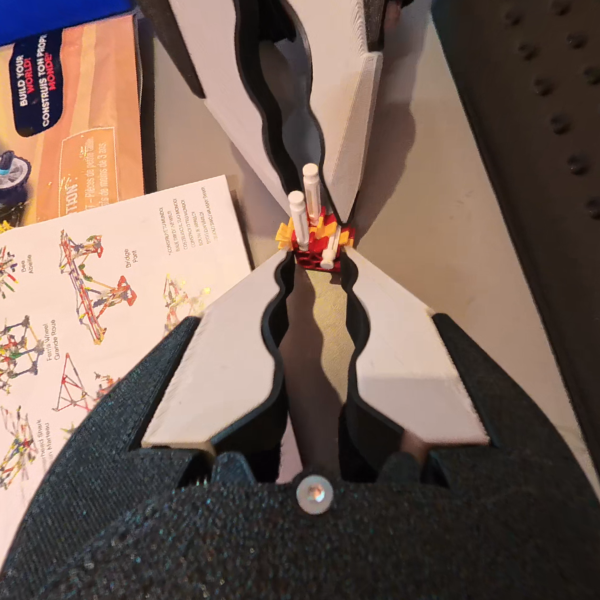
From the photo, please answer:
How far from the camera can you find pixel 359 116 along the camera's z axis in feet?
0.365

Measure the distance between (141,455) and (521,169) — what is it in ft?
0.581

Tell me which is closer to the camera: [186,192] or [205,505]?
[205,505]

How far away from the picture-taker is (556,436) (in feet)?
0.201

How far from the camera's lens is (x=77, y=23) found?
0.714ft

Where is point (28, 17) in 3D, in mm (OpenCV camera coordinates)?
(-169, -178, 210)

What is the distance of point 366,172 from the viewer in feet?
0.552

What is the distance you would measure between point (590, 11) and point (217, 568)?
255 millimetres

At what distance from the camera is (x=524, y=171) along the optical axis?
0.140m

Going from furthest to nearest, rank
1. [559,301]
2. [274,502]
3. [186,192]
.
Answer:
[186,192]
[559,301]
[274,502]

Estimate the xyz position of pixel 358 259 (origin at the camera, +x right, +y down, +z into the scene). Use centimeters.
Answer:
(2.3, -1.6, 12.0)

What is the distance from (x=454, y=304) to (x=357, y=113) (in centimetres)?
9.4

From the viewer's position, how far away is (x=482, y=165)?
0.159 meters

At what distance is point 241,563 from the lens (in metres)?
0.046

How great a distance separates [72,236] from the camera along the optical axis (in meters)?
0.167

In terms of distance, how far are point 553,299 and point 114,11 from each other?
309 millimetres

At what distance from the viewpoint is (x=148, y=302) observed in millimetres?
158

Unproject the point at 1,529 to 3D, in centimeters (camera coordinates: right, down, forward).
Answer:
(-12.8, 9.9, 15.5)

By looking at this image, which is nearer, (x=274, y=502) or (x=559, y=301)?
(x=274, y=502)

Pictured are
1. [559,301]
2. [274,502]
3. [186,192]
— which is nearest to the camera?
[274,502]

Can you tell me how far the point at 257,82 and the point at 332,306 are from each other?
0.099 m

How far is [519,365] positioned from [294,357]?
101 millimetres
